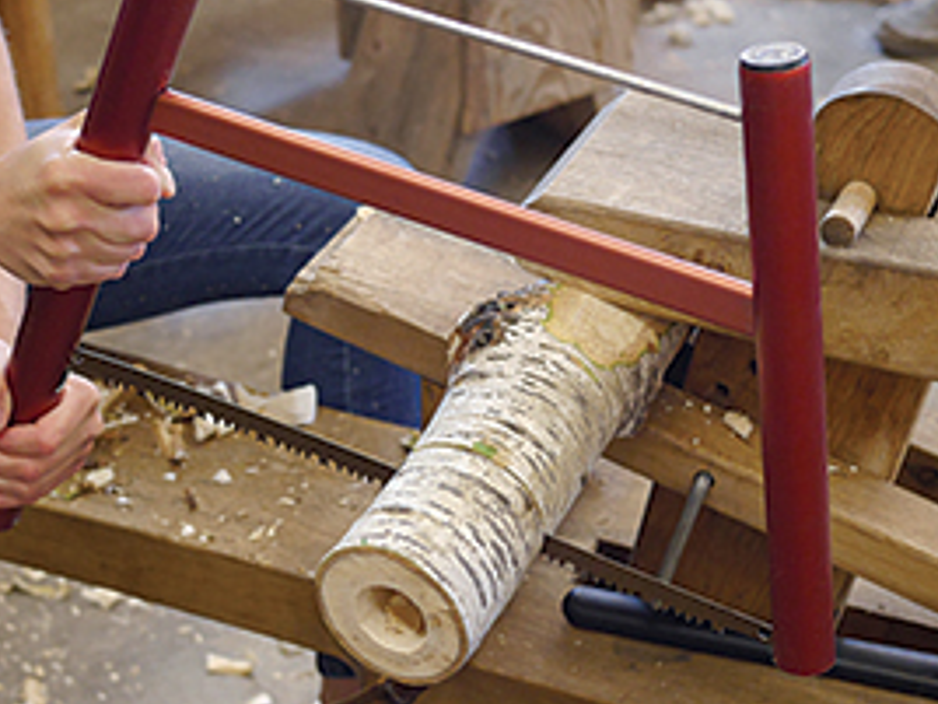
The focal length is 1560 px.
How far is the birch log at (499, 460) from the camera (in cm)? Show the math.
Edges: (595, 295), (375, 675)
Physical size ≈ 31.5 cm
Apparent size = sqrt((595 - 375)^2 + (675 - 295)^2) = 439 px
Distance = focal length * physical size / apparent size = 1560 * 31.5 / 439 = 111.9 cm
